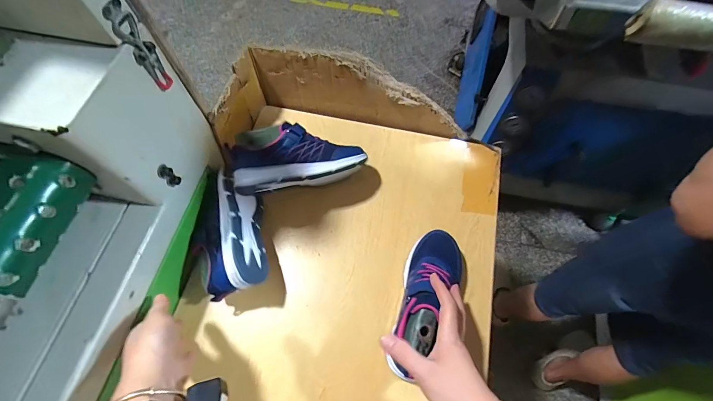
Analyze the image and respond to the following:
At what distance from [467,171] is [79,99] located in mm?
547

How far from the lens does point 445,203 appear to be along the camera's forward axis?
590 millimetres

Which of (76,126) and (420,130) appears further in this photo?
(420,130)

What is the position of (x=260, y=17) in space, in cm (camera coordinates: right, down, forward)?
(-54.1, -102.8, 187.4)

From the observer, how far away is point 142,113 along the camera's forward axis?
0.383 meters

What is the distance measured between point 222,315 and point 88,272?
0.593ft

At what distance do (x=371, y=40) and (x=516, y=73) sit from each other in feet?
3.801

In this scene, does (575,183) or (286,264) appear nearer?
(286,264)

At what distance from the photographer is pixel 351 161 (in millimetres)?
527

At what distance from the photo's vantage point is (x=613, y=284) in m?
0.626

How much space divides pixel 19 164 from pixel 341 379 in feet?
1.481

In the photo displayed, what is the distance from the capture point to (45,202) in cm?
34.0

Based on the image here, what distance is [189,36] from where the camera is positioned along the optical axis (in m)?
1.836

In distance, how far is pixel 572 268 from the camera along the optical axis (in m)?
0.726

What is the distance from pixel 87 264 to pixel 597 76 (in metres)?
1.170

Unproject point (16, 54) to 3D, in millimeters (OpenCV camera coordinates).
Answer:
(-339, -145, 333)

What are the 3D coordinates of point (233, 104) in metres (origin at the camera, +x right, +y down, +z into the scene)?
(-0.217, -0.170, 0.588)

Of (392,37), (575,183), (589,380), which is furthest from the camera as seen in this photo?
(392,37)

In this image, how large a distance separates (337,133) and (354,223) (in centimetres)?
18.7

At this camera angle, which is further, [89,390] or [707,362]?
[707,362]

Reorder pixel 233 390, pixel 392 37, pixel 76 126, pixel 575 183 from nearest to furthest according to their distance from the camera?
1. pixel 76 126
2. pixel 233 390
3. pixel 575 183
4. pixel 392 37

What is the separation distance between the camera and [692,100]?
0.915 m

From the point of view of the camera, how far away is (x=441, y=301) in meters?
0.408
